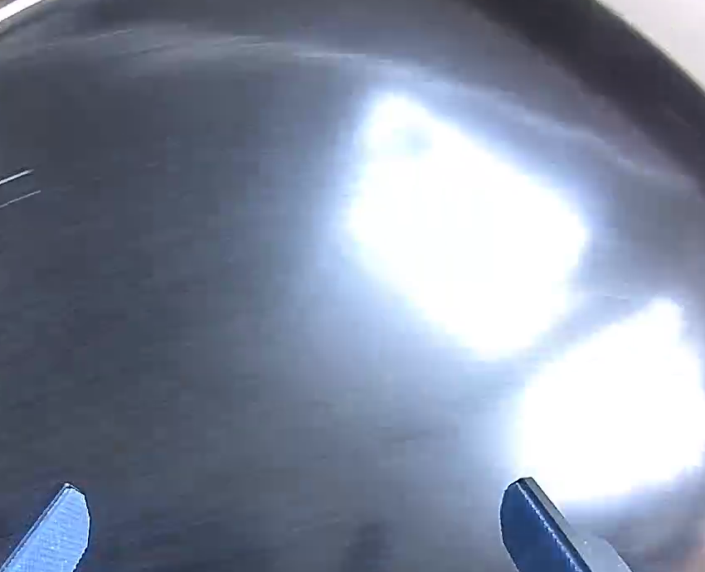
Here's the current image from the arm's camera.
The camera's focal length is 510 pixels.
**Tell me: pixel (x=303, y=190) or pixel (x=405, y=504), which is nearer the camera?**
pixel (x=405, y=504)

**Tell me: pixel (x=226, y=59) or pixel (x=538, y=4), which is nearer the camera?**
pixel (x=226, y=59)

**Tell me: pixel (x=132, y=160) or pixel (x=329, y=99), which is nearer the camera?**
pixel (x=132, y=160)

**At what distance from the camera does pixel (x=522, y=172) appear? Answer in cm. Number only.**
27

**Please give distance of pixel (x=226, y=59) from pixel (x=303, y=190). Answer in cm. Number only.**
10

